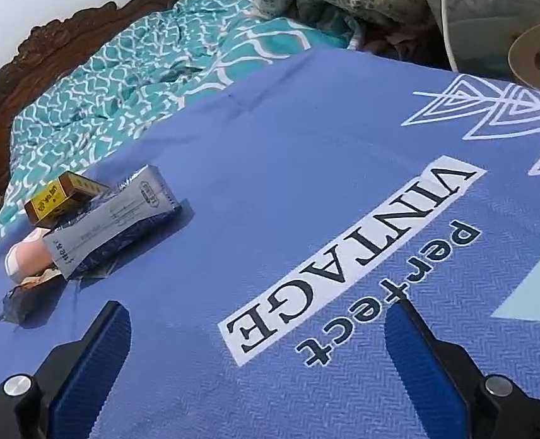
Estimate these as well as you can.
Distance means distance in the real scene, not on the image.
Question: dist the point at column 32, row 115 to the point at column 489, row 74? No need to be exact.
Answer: 197 centimetres.

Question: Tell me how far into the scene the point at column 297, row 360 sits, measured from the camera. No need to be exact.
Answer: 16 centimetres.

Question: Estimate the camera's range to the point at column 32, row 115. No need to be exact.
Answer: 167 centimetres.

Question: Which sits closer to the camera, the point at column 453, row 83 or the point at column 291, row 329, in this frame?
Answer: The point at column 291, row 329.

